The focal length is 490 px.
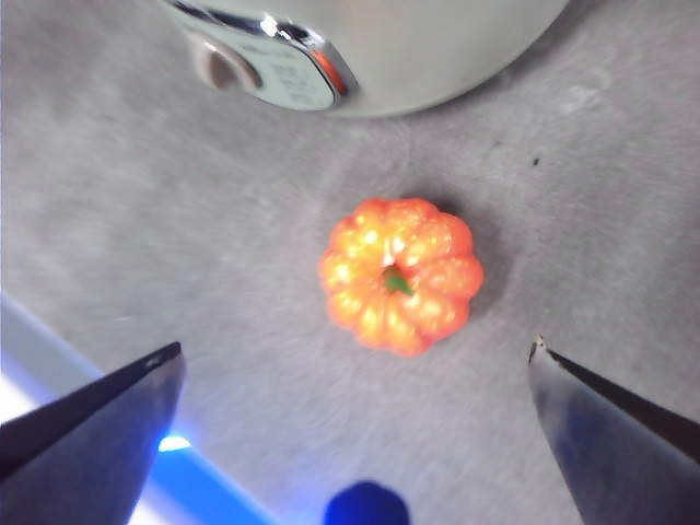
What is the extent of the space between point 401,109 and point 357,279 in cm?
9.7

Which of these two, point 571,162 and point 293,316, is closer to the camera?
point 571,162

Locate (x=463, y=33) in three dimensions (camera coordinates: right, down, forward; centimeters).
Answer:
(4.7, -10.3, 22.3)

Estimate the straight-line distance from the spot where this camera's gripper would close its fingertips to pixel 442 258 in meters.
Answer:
0.122

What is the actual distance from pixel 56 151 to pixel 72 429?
36.8 centimetres

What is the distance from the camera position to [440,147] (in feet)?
0.979

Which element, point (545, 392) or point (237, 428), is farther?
point (237, 428)

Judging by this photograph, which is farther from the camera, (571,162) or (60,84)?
(60,84)

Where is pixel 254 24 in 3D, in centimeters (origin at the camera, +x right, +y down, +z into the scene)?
(-4.3, -9.7, 20.3)

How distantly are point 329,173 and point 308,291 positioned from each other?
76mm

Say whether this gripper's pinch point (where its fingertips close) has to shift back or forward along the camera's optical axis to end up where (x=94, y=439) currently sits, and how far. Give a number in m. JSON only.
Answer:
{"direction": "back", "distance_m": 0.060}

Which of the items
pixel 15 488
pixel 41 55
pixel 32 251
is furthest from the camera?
pixel 41 55

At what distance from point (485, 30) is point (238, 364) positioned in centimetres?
23.2

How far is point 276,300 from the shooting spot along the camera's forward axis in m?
0.309

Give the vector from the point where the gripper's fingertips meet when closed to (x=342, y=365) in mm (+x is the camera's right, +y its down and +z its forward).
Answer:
(-9, 37, 160)

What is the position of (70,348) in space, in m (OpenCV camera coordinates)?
(-0.199, 0.060, 0.343)

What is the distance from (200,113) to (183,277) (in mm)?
115

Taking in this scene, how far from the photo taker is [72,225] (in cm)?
35.5

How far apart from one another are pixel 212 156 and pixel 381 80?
147mm

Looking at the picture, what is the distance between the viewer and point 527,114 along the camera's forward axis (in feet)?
0.945

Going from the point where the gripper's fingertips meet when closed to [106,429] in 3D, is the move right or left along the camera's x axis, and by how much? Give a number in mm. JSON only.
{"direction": "left", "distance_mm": 39}

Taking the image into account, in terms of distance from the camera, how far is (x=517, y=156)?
0.937ft

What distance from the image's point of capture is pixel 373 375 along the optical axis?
28.8cm

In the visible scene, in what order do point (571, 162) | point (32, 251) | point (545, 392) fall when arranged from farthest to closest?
1. point (32, 251)
2. point (571, 162)
3. point (545, 392)

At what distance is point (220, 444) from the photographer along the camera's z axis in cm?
30.3

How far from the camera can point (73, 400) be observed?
0.077 meters

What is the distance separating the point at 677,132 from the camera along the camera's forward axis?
0.266 metres
